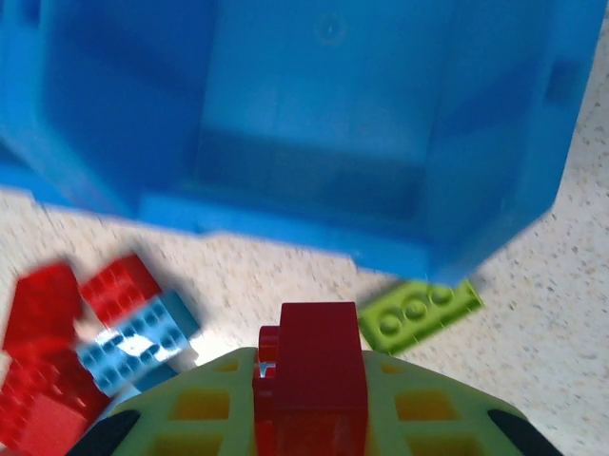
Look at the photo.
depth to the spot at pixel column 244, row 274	22.0 centimeters
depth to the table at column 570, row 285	20.0 centimeters
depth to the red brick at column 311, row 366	7.4 centimeters
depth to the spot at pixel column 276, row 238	16.1 centimeters
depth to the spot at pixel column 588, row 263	19.8 centimeters
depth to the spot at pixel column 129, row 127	14.5 centimeters
